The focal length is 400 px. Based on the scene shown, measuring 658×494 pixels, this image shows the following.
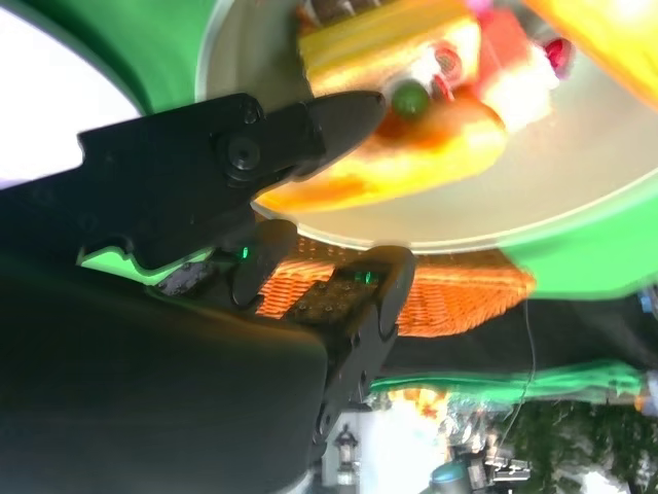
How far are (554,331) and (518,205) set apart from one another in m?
0.85

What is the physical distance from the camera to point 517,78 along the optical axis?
15.8 centimetres

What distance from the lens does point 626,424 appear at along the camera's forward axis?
147.01 inches

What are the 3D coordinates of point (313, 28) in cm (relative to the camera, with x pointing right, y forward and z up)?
(-0.9, 16.0, 8.8)

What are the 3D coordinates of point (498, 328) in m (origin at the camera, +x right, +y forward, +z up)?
(0.383, 0.932, -0.194)

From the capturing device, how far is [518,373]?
0.88 meters

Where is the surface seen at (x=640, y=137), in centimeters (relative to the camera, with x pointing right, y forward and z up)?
(14.7, 19.0, 5.2)

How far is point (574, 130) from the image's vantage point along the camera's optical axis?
207 mm

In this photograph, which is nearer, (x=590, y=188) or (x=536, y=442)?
(x=590, y=188)

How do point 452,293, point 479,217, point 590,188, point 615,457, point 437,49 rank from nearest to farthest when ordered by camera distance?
point 437,49
point 590,188
point 479,217
point 452,293
point 615,457

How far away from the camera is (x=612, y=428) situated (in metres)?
3.75

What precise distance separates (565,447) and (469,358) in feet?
12.55

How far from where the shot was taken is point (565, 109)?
208 millimetres

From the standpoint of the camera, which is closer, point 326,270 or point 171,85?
point 171,85

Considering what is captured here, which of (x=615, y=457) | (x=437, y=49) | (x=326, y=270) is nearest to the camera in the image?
(x=437, y=49)

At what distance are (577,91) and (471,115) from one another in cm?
10.4

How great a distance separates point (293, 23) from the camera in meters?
0.17

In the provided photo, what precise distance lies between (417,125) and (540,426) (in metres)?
4.54

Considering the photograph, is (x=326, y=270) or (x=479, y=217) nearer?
(x=479, y=217)

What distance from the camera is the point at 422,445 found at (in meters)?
1.77

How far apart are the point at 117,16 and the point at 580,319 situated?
1.08 metres

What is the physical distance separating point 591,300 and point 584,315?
0.05 metres

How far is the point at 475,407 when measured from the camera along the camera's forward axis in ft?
3.01
